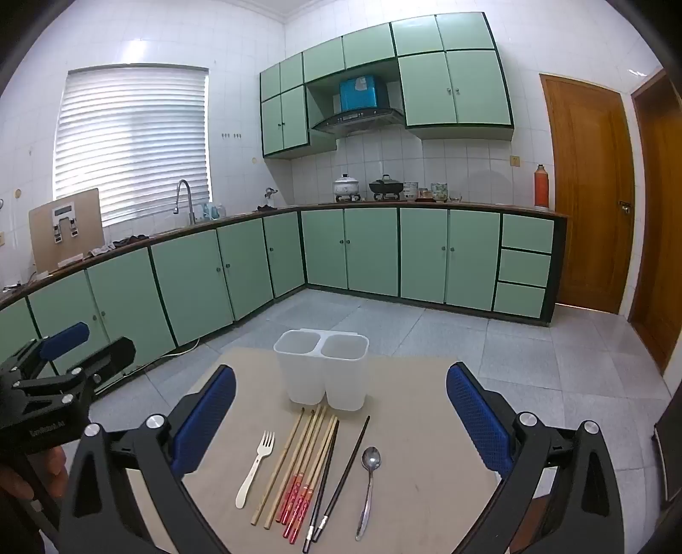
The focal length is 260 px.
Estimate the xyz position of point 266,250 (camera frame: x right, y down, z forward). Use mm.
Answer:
(-603, -319, 2044)

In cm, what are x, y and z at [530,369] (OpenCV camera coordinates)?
(102.8, 43.0, 110.7)

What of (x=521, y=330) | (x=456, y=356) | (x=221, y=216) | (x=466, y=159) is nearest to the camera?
(x=456, y=356)

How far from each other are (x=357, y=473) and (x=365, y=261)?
6.189 feet

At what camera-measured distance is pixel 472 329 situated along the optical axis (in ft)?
5.162

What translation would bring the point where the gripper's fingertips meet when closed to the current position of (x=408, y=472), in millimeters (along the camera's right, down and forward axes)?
(94, 221, 166)

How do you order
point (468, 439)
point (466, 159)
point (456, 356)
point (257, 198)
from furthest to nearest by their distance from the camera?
point (257, 198), point (466, 159), point (456, 356), point (468, 439)

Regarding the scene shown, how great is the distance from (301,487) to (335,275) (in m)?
2.100

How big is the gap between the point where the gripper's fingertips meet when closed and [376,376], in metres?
0.417

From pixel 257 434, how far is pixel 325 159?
108.85 inches

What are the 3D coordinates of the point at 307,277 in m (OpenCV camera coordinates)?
(-0.328, -0.127, 2.537)

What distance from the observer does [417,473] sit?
29.2 centimetres

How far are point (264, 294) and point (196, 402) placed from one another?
2.072 metres

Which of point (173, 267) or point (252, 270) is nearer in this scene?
point (173, 267)

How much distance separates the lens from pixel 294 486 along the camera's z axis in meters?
0.282

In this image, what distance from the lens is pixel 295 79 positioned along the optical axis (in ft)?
6.252

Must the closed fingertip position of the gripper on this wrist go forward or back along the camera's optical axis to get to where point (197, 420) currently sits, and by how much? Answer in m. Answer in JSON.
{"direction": "back", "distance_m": 0.053}

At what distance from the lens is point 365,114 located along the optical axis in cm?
172.6

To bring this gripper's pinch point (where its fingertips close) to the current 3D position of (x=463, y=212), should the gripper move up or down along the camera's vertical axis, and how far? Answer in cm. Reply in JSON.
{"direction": "up", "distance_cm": 54.9}

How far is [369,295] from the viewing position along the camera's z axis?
2.248 meters

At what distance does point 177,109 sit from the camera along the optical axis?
1.527 m

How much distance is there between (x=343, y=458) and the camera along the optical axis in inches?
13.11

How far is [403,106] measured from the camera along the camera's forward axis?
1.554 metres

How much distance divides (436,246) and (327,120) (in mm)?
1398

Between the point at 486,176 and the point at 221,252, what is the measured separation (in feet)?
7.107

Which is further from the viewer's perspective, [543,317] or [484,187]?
[484,187]

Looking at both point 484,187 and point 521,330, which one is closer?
point 521,330
